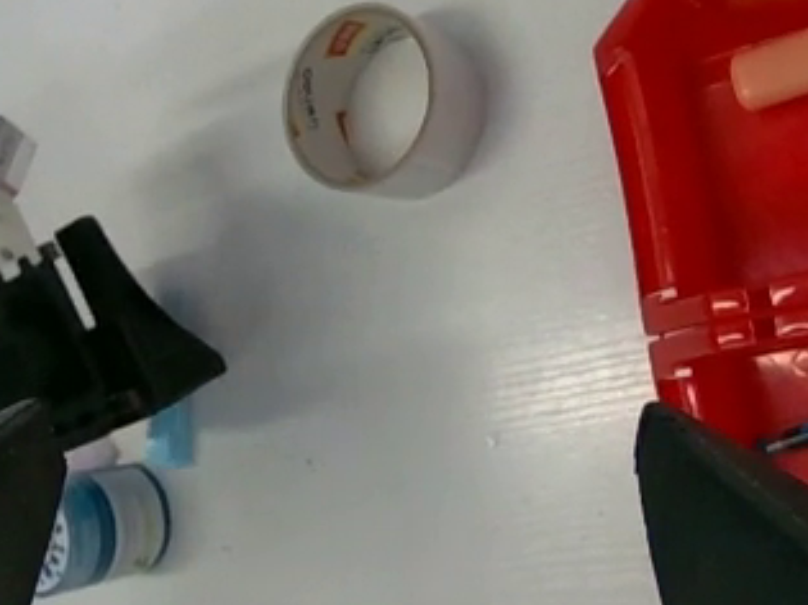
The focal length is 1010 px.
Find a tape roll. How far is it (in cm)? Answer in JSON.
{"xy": [337, 55], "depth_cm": 48.3}
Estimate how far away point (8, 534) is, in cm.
13.0
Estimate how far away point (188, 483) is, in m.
0.568
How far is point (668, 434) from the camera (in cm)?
13.5
